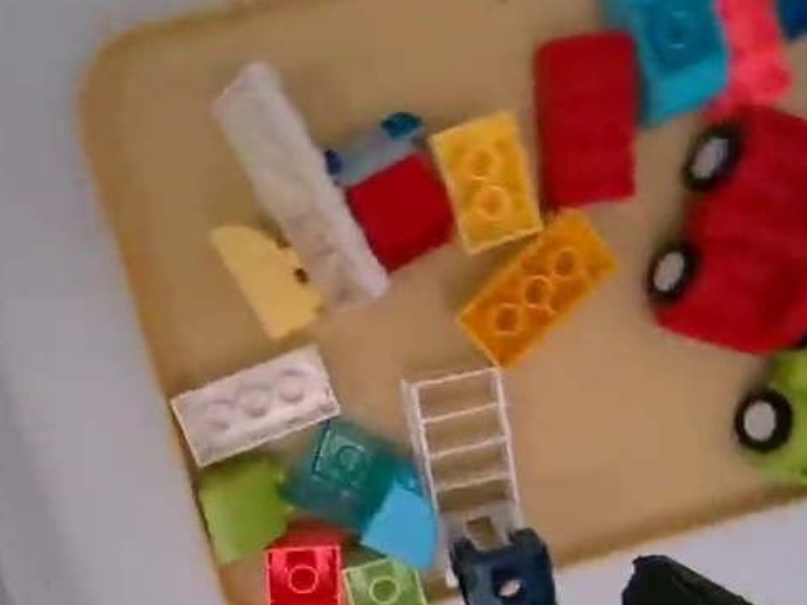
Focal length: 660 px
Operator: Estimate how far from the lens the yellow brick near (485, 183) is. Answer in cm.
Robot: Around 25.4 centimeters.
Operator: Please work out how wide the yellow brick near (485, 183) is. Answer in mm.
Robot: About 33 millimeters across.
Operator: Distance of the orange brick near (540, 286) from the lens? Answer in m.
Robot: It's about 0.267 meters away.
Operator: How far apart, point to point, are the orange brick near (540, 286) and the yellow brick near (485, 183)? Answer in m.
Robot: It's about 0.049 meters.
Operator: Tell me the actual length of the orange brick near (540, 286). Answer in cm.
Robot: It's 6.6 centimeters long.
